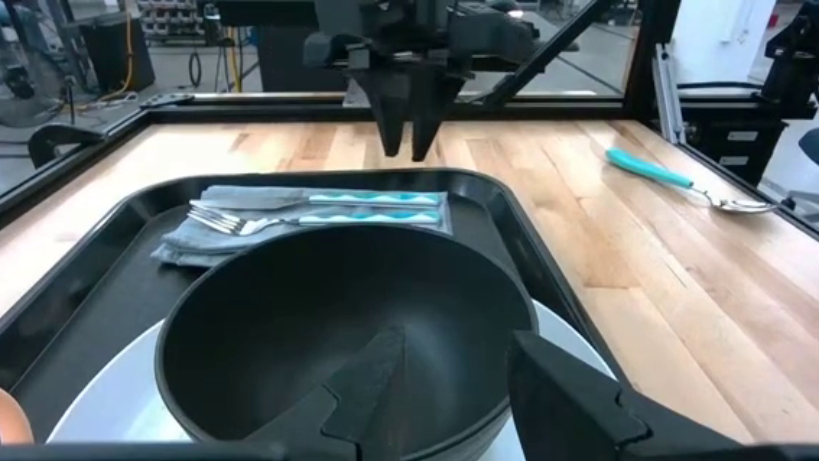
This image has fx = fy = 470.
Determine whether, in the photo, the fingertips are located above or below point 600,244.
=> In the photo, the fingertips are below point 600,244.
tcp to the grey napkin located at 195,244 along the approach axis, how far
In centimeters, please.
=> Something like 25.0 centimeters.
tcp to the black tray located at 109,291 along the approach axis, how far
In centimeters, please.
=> Something like 22.5 centimeters.
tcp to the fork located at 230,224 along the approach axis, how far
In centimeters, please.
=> Something like 27.4 centimeters.
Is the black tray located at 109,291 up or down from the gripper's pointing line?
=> Go down.
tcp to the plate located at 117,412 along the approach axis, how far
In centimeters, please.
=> Something like 8.6 centimeters.
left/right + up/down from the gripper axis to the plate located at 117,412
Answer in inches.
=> The gripper should go 6.0 inches left and 3.4 inches down.
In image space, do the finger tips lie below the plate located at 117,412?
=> No.
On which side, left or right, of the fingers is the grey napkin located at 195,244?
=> I'd say left.
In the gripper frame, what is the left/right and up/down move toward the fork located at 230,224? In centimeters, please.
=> To line the gripper up with the fork located at 230,224 in its own frame, it should move 16.3 centimeters left and 4.5 centimeters down.
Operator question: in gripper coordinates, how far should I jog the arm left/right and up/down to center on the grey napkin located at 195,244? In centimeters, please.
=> Shift 18.3 centimeters left and 5.5 centimeters down.
